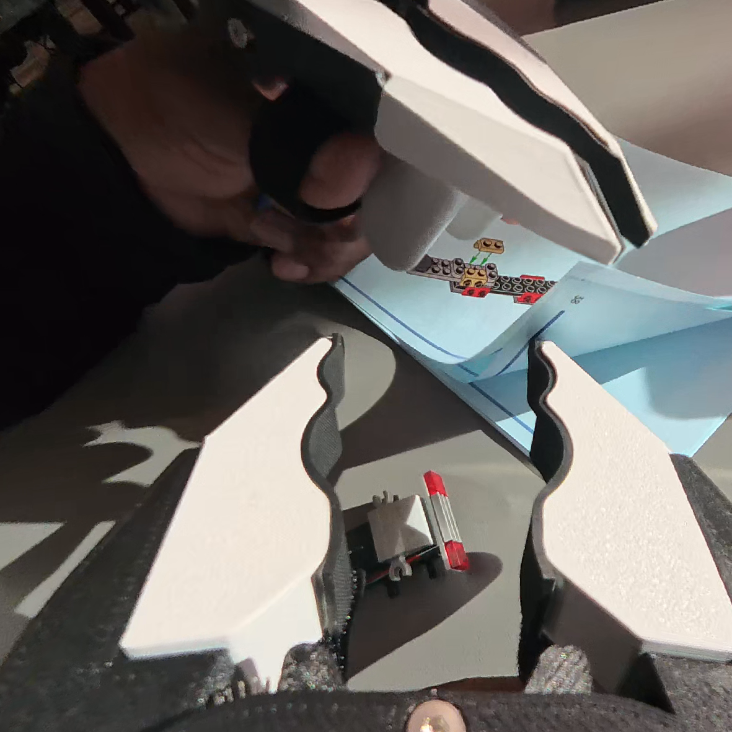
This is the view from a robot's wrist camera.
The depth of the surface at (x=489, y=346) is 18.3 centimetres.
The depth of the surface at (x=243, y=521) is 8.0 centimetres.
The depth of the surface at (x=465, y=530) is 16.0 centimetres.
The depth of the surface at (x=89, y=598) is 7.1 centimetres.
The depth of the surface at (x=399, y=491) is 17.9 centimetres.
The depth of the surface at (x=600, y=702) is 4.8 centimetres.
